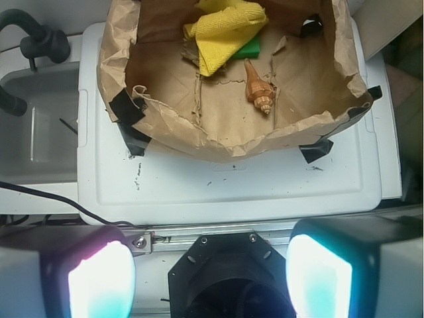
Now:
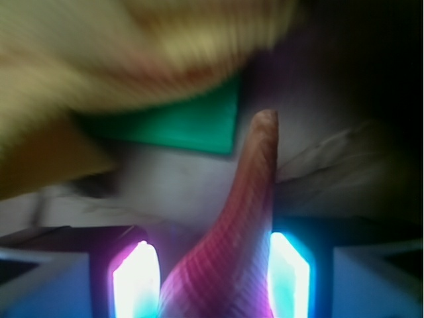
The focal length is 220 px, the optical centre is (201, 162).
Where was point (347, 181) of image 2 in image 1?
[291, 54]
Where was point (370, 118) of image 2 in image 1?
[291, 37]
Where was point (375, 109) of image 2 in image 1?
[292, 35]
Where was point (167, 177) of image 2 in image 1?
[241, 66]
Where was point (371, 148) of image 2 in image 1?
[294, 44]
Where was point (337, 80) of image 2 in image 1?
[280, 30]
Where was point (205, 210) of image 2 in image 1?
[255, 72]
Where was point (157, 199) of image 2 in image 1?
[240, 73]
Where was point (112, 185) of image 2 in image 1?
[225, 73]
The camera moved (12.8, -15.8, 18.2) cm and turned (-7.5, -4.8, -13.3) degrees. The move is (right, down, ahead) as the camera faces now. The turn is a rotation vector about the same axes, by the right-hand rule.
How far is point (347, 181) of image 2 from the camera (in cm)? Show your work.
Same point in image 1: (291, 54)
Lens distortion: too large to triangulate
Depth: about 8.0 cm
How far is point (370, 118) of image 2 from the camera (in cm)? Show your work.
Same point in image 1: (291, 37)
Lens distortion: too large to triangulate
Depth: about 7.7 cm
